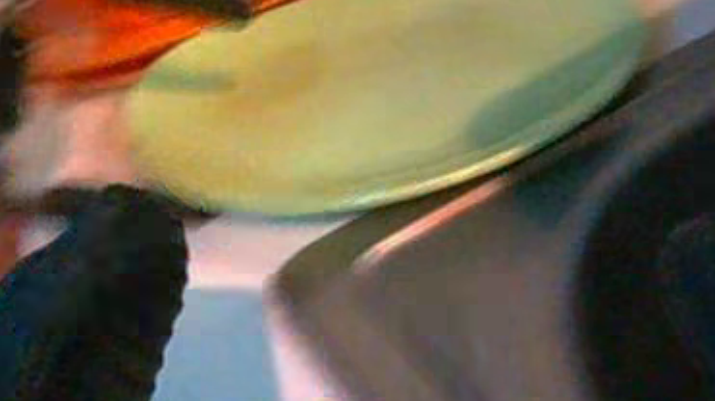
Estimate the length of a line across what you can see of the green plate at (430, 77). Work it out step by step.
Physical size ≈ 21.2 cm
Opposite edges: (140, 159), (641, 19)
Apparent size = √((641 − 140)² + (159 − 19)²) = 520 px
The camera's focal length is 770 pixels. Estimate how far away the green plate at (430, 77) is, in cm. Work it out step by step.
Depth = focal length × physical size ÷ apparent size = 770 × 21.2 ÷ 520 = 31.4 cm
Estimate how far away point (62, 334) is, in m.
0.069
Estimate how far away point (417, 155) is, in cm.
27.2
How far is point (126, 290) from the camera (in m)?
0.082
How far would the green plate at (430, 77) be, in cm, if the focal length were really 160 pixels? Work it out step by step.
Depth = focal length × physical size ÷ apparent size = 160 × 21.2 ÷ 520 = 6.5 cm
